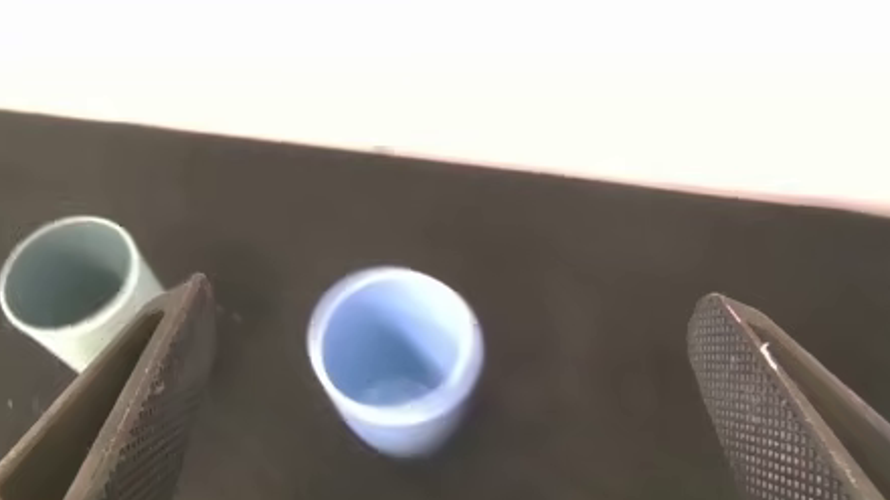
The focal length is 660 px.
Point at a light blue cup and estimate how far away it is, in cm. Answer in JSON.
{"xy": [395, 335], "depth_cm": 37.4}
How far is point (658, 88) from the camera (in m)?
0.439
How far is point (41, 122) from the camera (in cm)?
51.7
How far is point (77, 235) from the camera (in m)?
0.367
